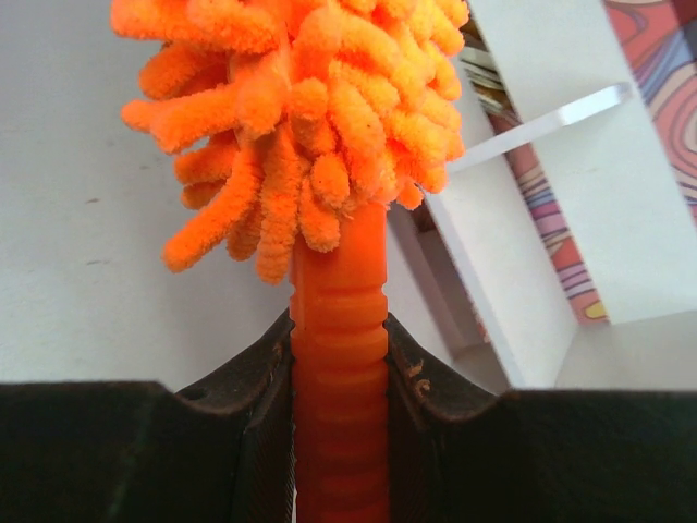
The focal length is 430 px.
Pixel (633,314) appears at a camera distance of 36.8 centimeters.
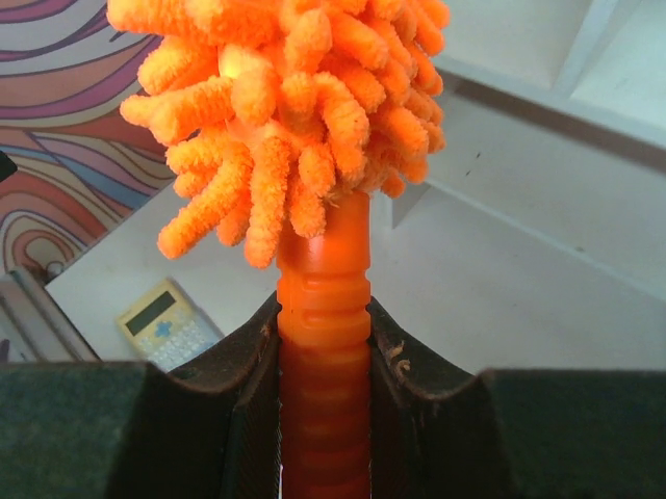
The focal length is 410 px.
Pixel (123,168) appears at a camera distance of 60.3 centimeters.
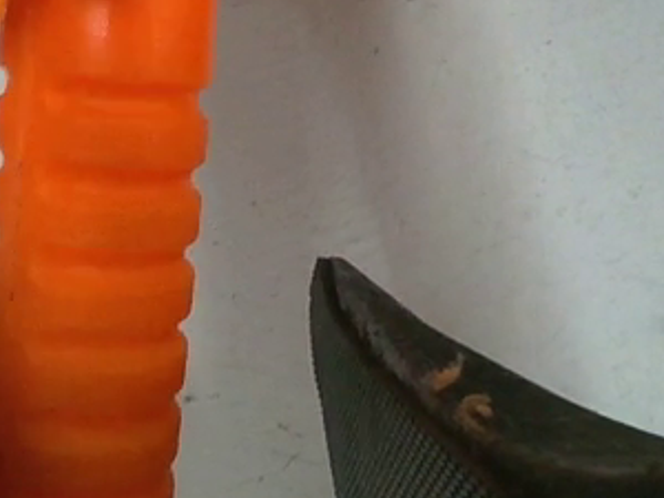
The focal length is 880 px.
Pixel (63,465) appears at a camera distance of 10.1 centimeters.
